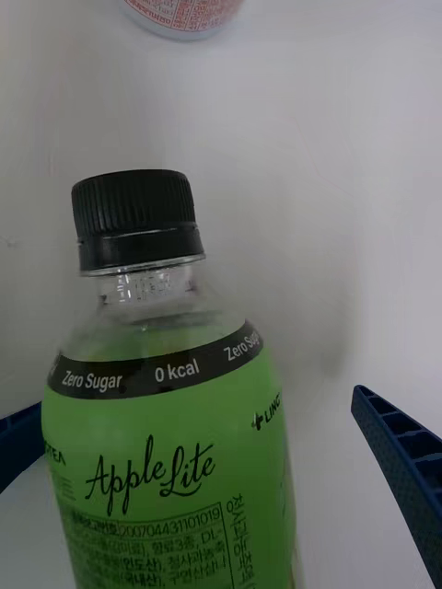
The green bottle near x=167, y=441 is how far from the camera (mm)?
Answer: 70 mm
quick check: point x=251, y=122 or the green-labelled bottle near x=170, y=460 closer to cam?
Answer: The green-labelled bottle near x=170, y=460
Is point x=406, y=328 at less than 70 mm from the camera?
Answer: No
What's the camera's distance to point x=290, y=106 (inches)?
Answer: 5.5 in
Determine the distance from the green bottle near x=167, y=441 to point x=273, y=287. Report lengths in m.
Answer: 0.087 m
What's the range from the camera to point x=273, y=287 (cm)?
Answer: 14.5 cm
